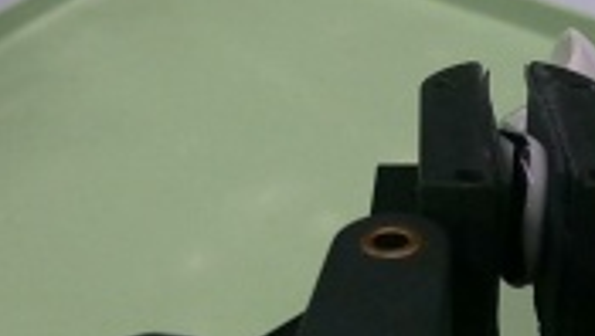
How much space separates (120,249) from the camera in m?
0.34

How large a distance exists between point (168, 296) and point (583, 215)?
0.25 m

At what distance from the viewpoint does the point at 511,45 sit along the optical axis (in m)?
0.36

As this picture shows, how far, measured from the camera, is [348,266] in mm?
72

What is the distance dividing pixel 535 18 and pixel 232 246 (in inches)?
7.42

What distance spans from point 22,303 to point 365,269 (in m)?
0.28

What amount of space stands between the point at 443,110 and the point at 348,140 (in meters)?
0.24

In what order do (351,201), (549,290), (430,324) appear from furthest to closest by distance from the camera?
1. (351,201)
2. (549,290)
3. (430,324)

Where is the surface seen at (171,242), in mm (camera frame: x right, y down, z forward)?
(-51, 31, 329)

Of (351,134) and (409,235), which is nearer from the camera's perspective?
(409,235)

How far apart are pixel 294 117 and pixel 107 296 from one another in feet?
0.38

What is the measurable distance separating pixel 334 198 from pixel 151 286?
3.16 inches

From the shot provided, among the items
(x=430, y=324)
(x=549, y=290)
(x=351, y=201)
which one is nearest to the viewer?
(x=430, y=324)

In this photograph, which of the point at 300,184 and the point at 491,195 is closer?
the point at 491,195

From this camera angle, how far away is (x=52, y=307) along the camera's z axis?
320 mm

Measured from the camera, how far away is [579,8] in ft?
1.23

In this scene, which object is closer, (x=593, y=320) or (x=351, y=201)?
(x=593, y=320)

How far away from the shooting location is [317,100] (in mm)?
374

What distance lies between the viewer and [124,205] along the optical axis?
1.166ft

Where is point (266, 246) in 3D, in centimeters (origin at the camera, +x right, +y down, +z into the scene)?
(-1.1, 3.1, 31.1)

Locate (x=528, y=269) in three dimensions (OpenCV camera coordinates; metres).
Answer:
(0.029, 0.013, 0.089)

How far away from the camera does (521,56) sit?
0.35 meters

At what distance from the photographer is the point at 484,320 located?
82mm
